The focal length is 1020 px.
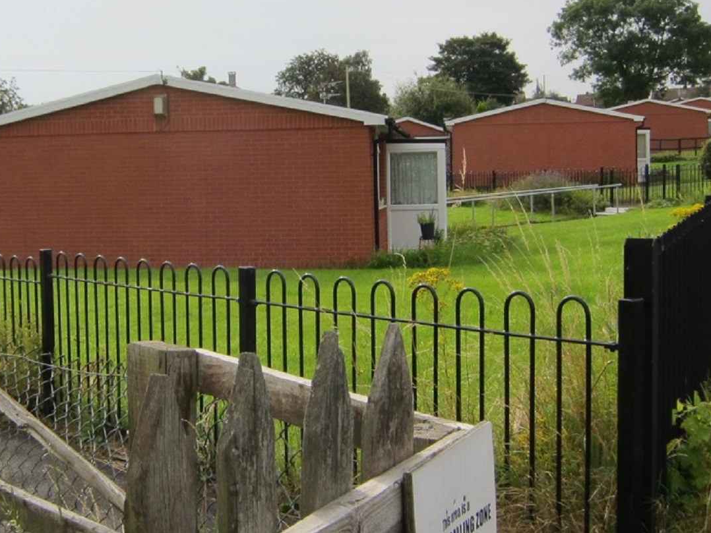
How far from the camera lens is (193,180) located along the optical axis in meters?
21.7

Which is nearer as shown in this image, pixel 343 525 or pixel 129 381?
pixel 343 525

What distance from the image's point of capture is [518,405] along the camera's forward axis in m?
5.07

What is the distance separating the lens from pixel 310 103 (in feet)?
70.4

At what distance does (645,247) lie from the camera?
399 centimetres

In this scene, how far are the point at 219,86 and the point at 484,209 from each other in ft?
46.1

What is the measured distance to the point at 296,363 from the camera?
838 centimetres

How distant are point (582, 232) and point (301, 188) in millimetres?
5777

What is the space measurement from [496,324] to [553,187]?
27.0 meters

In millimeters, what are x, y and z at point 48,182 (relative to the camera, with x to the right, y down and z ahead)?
(-6867, -1872, 22369)

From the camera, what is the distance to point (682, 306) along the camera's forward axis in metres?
5.02

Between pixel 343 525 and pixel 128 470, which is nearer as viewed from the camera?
pixel 128 470

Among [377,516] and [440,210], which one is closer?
[377,516]

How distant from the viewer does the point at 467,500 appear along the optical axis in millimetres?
2372

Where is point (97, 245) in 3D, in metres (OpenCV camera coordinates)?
(-5.76, -0.47, 22.43)

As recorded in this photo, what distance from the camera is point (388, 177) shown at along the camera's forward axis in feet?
74.6

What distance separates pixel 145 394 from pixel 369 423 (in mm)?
681

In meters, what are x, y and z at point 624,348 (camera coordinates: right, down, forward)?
(1.02, 0.31, 4.06)

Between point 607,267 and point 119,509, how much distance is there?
9.36 meters

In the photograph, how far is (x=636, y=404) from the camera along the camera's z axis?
13.4 ft

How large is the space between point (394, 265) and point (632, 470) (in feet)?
53.6

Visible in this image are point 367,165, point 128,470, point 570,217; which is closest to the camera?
point 128,470

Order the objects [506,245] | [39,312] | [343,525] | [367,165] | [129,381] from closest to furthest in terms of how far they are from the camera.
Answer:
[343,525] → [129,381] → [39,312] → [506,245] → [367,165]
